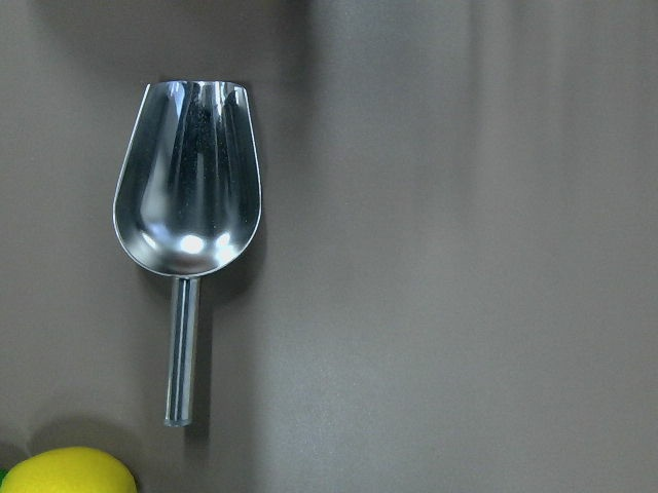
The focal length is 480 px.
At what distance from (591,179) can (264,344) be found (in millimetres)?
278

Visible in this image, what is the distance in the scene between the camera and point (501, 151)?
35.9 centimetres

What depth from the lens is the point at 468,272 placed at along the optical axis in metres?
0.361

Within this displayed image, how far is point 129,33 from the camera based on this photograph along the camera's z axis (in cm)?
35.5

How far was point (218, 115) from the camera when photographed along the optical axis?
0.345 meters

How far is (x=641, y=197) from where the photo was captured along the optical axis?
0.362 m

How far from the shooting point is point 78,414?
35.9 centimetres

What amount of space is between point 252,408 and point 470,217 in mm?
220

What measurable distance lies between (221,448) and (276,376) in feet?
0.226

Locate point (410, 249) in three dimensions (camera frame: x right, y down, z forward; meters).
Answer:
(0.061, 0.003, 0.360)

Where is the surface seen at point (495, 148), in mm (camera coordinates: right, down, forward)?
(124, -73, 359)

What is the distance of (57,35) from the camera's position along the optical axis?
0.354m

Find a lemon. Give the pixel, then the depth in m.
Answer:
[67,470], 0.311 m

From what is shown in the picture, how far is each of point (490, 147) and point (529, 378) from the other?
17.9cm

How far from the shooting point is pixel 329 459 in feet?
1.190
